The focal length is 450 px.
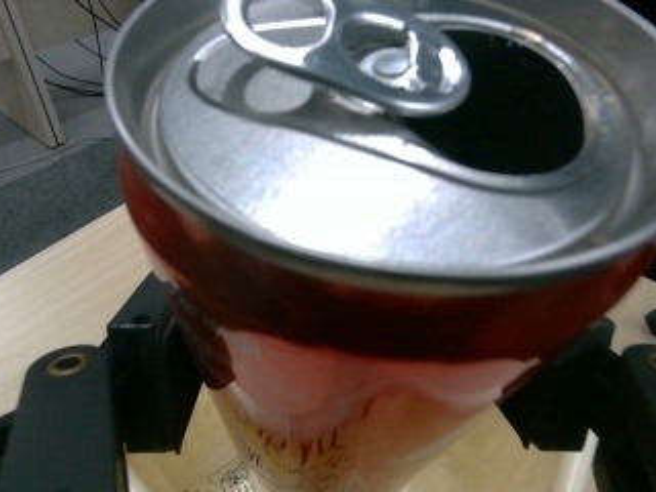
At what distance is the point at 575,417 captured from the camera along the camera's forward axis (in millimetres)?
79

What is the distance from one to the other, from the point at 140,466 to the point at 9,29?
1.486m

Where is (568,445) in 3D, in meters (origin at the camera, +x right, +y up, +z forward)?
(0.042, -0.035, 0.080)

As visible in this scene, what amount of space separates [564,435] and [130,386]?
0.075m

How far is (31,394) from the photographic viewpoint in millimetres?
59

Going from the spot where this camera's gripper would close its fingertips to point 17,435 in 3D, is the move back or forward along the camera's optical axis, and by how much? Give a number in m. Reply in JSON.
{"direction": "back", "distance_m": 0.062}

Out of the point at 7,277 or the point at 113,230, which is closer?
the point at 7,277

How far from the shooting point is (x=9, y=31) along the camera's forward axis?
49.00 inches

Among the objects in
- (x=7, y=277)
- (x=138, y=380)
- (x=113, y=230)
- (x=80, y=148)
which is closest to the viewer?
(x=138, y=380)

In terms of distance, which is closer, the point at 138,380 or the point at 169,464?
the point at 138,380

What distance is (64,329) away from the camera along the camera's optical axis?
325 millimetres

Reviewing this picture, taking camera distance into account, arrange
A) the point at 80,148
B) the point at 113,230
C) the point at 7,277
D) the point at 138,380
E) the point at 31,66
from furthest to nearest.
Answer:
the point at 80,148
the point at 31,66
the point at 113,230
the point at 7,277
the point at 138,380

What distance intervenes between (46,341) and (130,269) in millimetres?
84

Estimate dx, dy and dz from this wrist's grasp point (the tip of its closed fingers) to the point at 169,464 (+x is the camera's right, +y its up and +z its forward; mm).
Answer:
(-101, -126, 152)

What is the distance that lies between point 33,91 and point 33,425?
1.691m

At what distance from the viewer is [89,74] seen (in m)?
1.840

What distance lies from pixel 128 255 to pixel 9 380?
130 millimetres

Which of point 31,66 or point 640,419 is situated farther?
point 31,66

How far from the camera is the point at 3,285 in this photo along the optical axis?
1.132 ft

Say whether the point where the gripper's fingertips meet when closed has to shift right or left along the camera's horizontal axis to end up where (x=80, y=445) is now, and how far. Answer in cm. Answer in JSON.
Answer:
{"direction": "left", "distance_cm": 3.3}

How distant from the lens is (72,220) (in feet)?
4.191

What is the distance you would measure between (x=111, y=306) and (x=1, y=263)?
1.072 metres

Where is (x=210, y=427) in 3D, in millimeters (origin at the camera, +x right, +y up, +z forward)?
(-76, -117, 282)

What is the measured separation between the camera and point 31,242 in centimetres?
120.4

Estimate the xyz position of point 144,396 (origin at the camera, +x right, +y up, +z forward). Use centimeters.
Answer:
(-3.1, -2.5, 7.2)

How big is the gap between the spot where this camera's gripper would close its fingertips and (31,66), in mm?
1643

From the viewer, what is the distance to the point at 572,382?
0.076 metres
